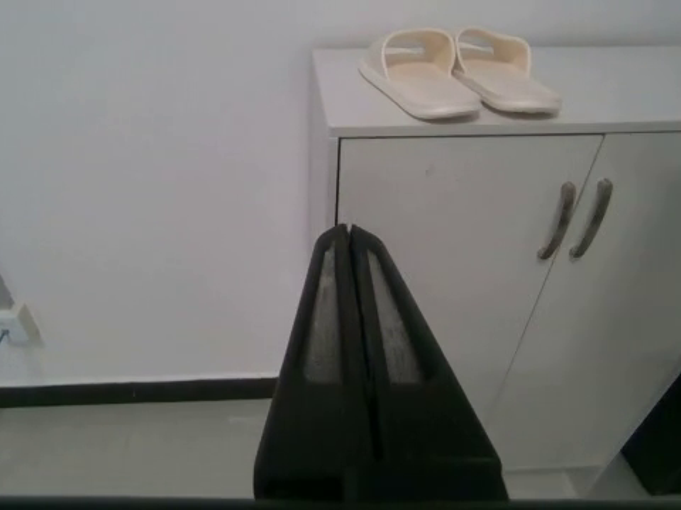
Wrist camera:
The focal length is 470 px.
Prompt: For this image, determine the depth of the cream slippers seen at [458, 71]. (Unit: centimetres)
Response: Approx. 54.6 cm.

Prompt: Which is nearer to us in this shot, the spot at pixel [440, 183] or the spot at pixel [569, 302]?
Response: The spot at pixel [440, 183].

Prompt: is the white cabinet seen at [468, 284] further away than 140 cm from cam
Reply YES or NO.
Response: NO.

